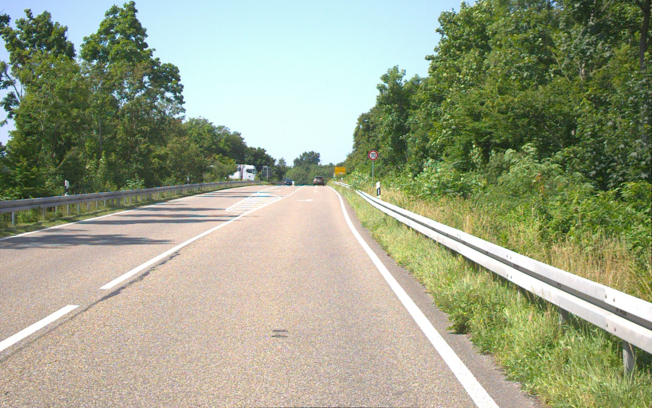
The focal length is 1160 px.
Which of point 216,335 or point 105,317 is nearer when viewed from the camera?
point 216,335

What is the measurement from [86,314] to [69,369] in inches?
134

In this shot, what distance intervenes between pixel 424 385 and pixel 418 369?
71cm

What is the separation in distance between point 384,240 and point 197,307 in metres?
13.2

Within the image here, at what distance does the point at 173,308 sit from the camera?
1325 cm

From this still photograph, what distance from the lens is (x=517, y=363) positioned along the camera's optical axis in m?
8.97

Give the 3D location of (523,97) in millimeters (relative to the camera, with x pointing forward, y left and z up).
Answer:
(42384, -7261, 3712)

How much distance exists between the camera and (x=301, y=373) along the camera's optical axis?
9103 millimetres

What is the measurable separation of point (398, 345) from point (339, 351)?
66 cm

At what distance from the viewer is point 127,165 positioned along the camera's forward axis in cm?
7994

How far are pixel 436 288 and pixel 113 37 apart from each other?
66.2m

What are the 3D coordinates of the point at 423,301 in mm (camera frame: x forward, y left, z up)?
(14114, -1204, -1223)

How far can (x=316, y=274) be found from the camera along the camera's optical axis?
17636 millimetres

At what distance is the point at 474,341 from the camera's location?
35.7 ft

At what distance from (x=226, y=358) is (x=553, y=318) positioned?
2717mm

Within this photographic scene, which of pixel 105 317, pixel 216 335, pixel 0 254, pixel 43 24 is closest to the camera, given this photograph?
pixel 216 335

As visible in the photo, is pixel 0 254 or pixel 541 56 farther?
pixel 541 56

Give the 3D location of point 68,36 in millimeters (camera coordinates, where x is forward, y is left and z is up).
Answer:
(78301, 17213, 10913)

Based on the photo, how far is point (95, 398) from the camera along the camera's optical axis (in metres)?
7.95

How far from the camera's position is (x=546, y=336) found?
9184mm

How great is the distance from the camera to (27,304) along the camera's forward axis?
44.4ft

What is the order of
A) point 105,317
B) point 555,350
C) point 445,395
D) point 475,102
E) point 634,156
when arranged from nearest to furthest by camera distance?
point 445,395 → point 555,350 → point 105,317 → point 634,156 → point 475,102

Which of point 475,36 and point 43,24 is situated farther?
point 43,24
